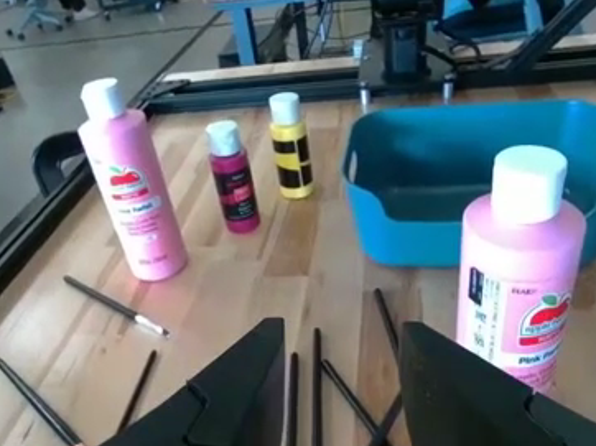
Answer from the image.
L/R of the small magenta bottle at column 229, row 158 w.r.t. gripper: left
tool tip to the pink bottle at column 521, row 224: 5.6 inches
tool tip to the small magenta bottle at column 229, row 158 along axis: 14.2 inches
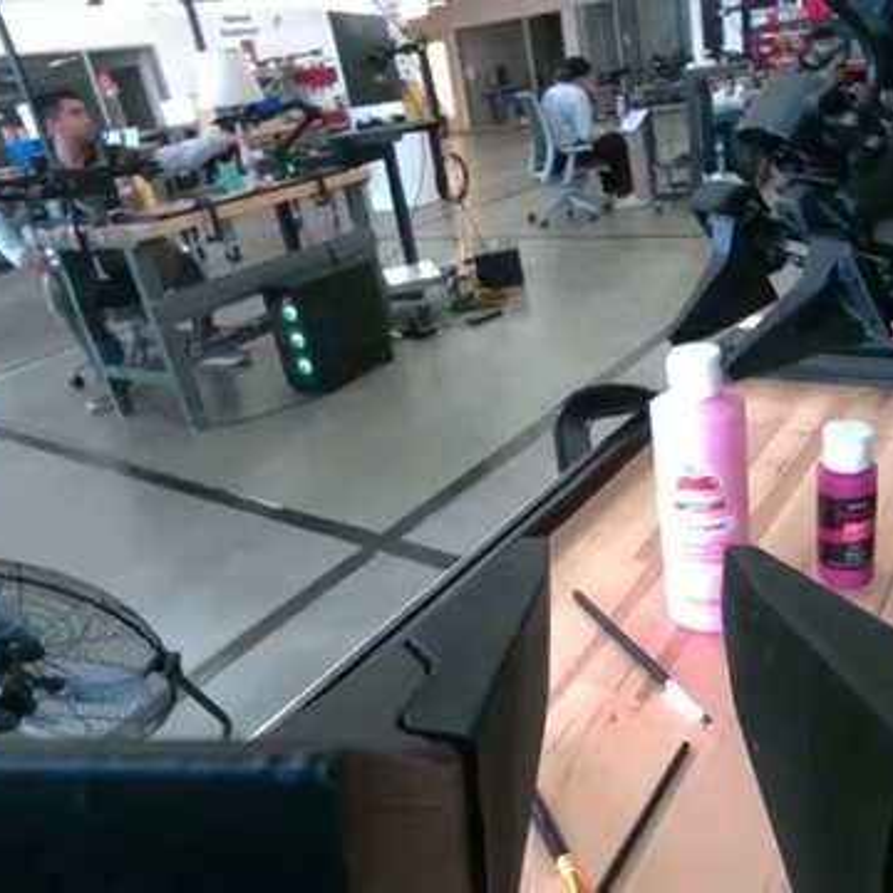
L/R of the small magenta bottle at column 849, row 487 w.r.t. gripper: right
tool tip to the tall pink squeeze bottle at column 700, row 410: 12.0 inches
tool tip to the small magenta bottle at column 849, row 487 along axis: 12.6 inches
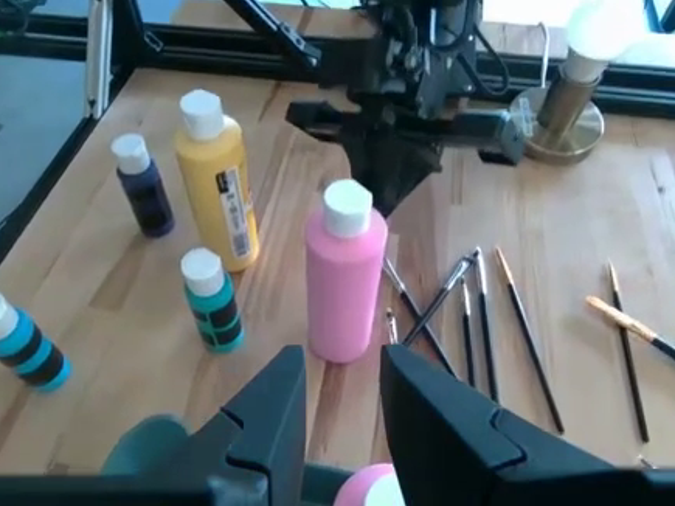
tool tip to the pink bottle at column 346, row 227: 7.1 inches
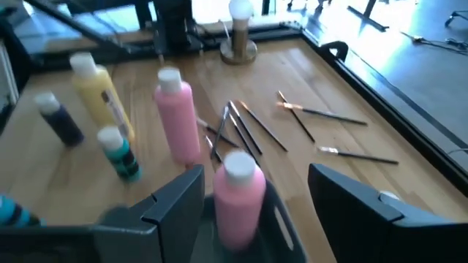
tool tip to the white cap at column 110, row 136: 10.5 inches
